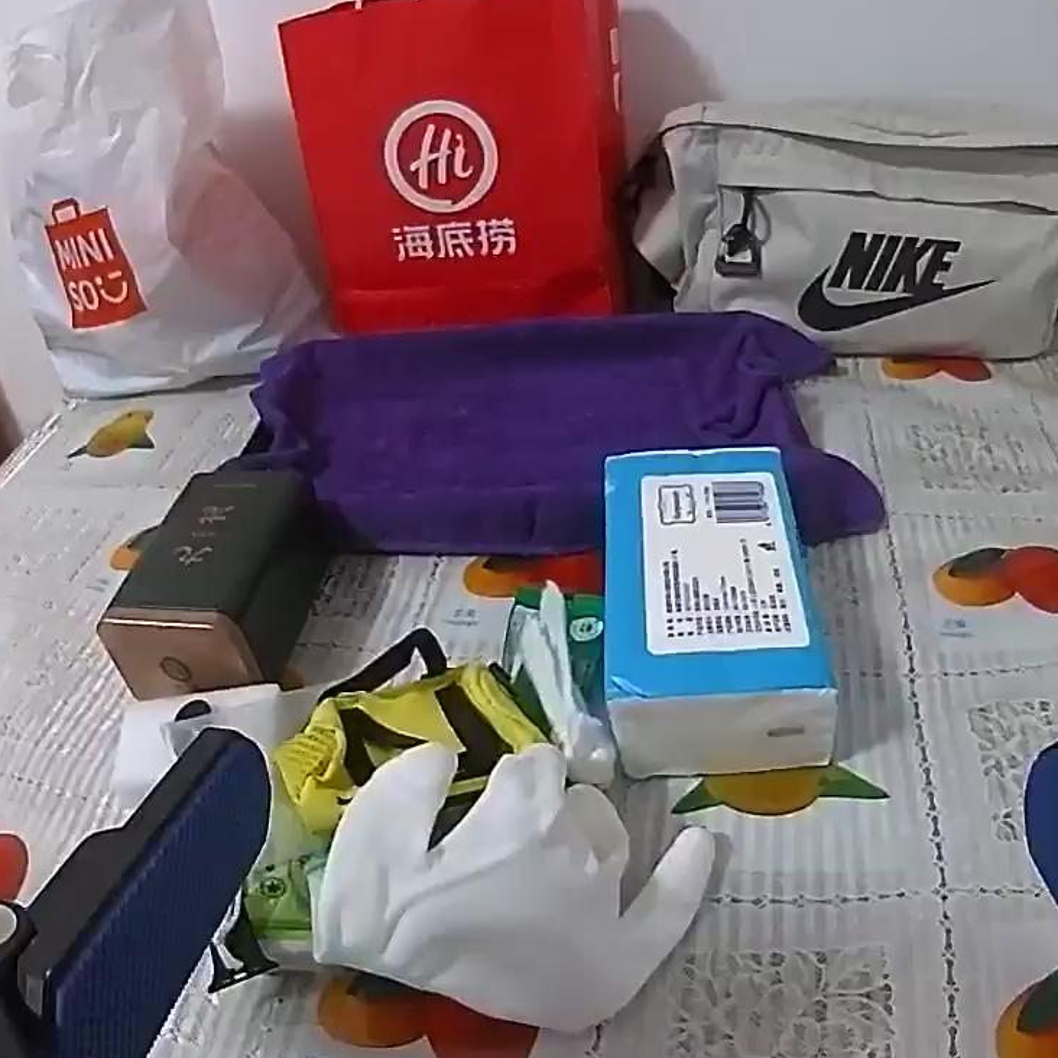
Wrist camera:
(1) How far should the jaws open to grab the blue tissue pack (metres)?
Solution: 0.085
(2) The blue tissue pack at (714, 632) from the grey Nike bag at (883, 227), distance (metres)?
Solution: 0.367
(3) How far does the camera sit from the purple towel at (441, 443) (metres)?
Solution: 0.573
